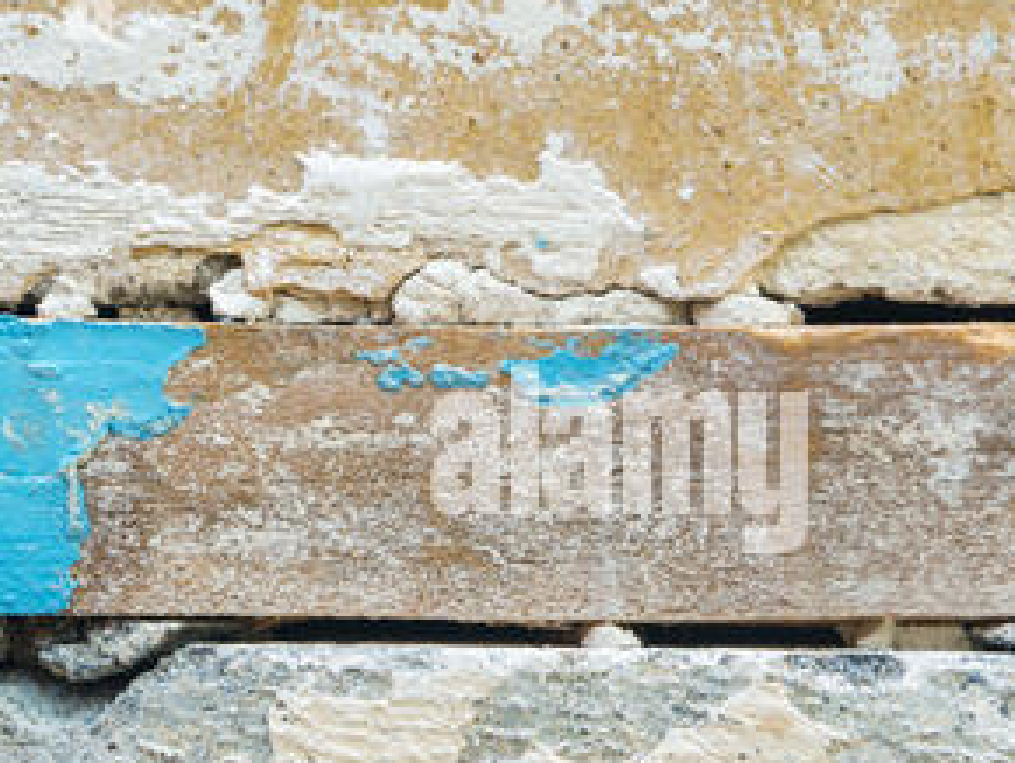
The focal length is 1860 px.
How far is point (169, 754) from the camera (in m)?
0.458
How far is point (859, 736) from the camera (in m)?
0.449
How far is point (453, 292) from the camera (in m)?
0.458
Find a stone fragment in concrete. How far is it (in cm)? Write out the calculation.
Location: (516, 302)
Edges: (397, 292), (680, 316)
Apparent span = √((680 - 397)² + (316 - 292)²) = 284 px
Physical span ≈ 7.0 cm
Distance from the camera = focal length × physical span / apparent span = 1860 × 7.0 / 284 = 45.8 cm
